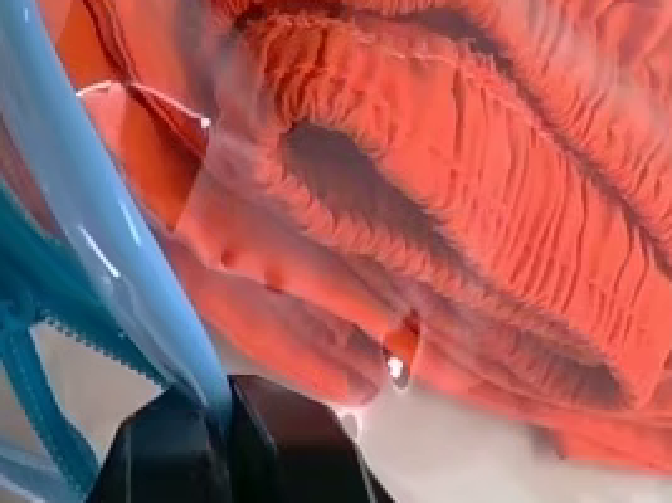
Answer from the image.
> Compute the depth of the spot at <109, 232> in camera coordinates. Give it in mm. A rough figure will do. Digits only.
90
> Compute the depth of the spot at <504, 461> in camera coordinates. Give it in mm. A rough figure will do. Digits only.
181
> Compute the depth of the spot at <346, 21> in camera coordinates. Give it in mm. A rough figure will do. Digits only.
141
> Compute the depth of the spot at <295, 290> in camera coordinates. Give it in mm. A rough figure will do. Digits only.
144
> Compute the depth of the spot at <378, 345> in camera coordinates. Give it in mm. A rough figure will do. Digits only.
159
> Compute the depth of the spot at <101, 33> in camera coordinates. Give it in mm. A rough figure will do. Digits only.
128
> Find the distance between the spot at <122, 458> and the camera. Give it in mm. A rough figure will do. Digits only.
74
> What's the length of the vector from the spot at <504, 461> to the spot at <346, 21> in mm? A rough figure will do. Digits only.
85
